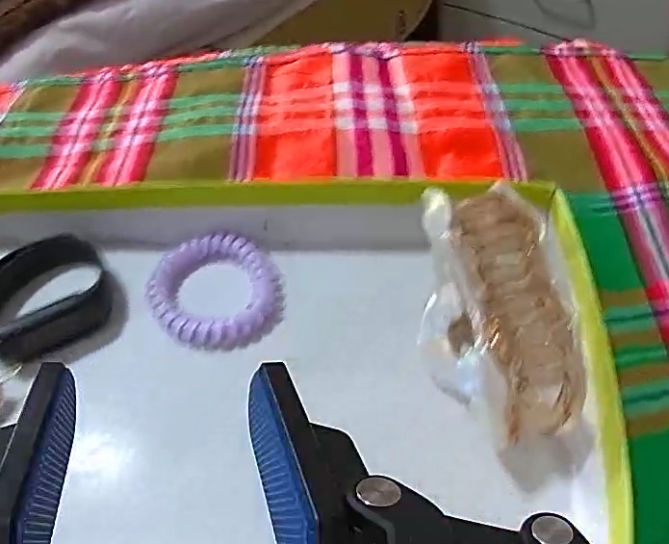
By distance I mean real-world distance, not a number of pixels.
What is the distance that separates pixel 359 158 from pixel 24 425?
217 millimetres

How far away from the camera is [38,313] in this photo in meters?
0.20

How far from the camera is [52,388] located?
0.315ft

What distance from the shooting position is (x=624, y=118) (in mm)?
298

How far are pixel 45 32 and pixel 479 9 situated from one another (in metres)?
0.64

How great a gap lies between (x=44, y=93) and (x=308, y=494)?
0.33 m

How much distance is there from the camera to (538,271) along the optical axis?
0.597 ft

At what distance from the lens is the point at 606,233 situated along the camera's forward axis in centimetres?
25.2

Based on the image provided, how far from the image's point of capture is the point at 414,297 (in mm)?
231

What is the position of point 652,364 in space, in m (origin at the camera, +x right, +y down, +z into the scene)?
(0.129, 0.037, 0.209)

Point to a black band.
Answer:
[39,301]

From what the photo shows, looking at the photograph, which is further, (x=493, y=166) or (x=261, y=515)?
(x=493, y=166)

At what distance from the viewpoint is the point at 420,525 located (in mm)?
78

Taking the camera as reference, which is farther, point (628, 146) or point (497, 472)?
point (628, 146)

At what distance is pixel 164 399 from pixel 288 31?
0.56 metres

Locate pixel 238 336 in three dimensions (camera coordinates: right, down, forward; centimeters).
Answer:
(-3.5, 2.4, 21.7)

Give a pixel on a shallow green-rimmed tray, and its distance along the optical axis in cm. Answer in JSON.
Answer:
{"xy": [339, 404], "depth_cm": 20.4}

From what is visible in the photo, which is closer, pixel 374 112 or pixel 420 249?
pixel 420 249

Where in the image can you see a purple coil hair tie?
(213, 292)

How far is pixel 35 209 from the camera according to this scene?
237 millimetres
